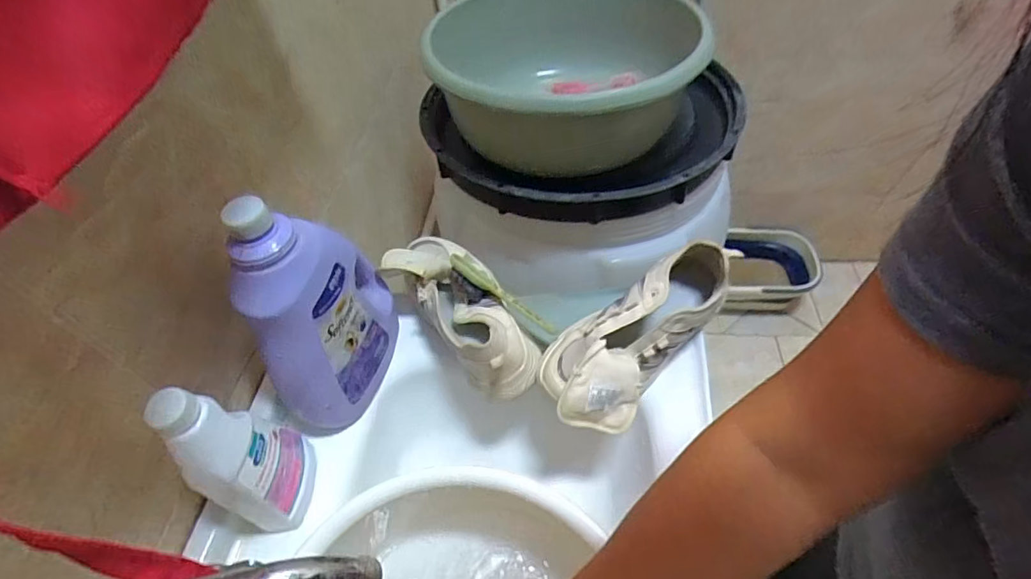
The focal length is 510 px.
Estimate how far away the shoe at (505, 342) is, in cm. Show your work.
Opposite edges: (409, 243), (529, 387)
Physical span across the line of sight: about 22.1 cm
Span in the image = sqrt((529 - 409)^2 + (387 - 243)^2) = 187 px
Distance from the camera = focal length * physical span / span in the image = 510 * 22.1 / 187 = 60.3 cm
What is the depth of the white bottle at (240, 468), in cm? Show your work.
Opposite edges: (143, 419), (313, 486)
Physical span across the line of sight: about 16.1 cm
Span in the image = sqrt((313 - 143)^2 + (486 - 419)^2) = 183 px
Distance from the camera = focal length * physical span / span in the image = 510 * 16.1 / 183 = 44.9 cm
